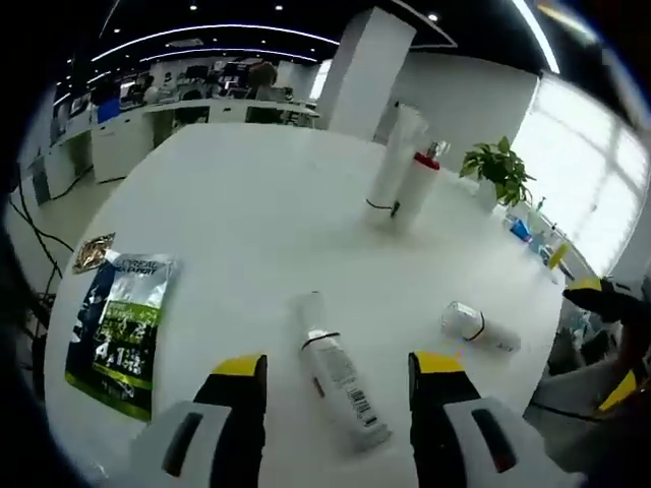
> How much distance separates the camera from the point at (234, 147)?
45.8 centimetres
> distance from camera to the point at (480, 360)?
18.0 centimetres
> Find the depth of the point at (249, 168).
37.8 centimetres
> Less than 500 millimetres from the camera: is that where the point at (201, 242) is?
yes
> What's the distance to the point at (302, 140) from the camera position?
65.4 centimetres
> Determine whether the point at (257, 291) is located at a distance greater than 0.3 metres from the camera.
no
